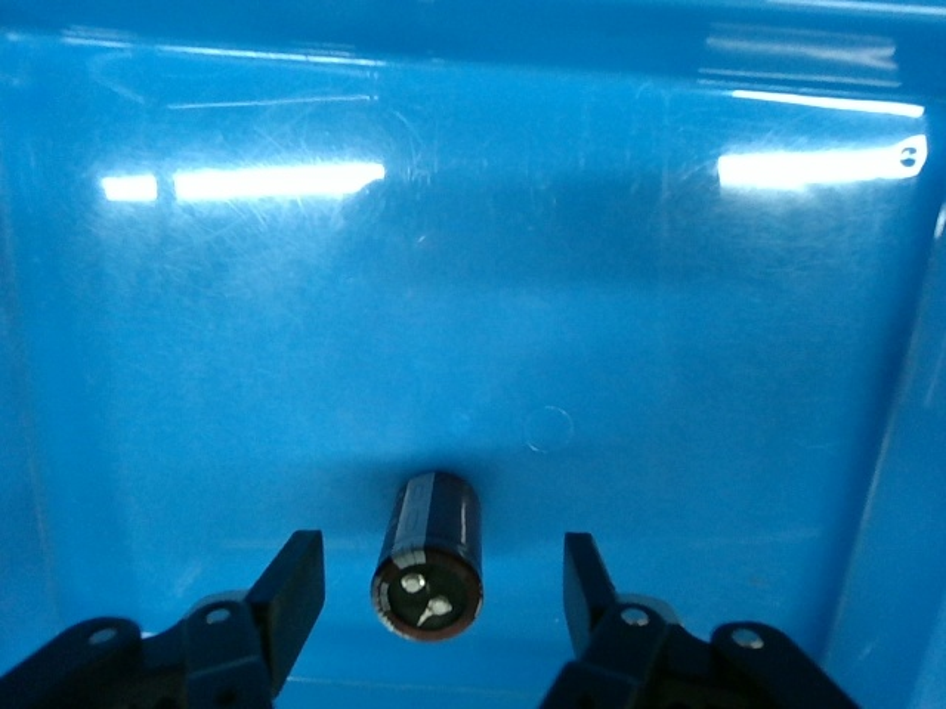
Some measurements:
[request] width of the capacitor, in cm? A rough figure will do. Don't use digits.
[reply] three centimetres
[request] Longest side of the capacitor — how long, in cm? A rough figure will do. Don't use digits.
[reply] five centimetres
